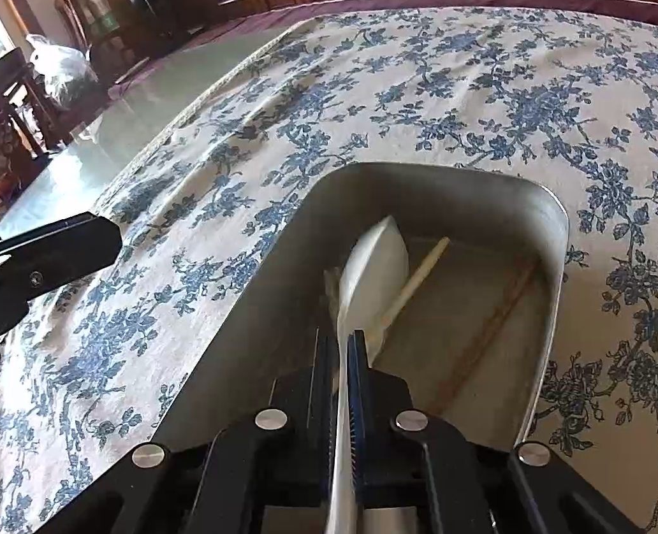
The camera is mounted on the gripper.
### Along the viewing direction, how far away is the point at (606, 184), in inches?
7.9 inches

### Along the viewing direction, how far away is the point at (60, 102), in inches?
51.9 inches

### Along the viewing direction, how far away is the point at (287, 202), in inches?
11.1 inches

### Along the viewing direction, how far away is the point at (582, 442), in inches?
5.0 inches

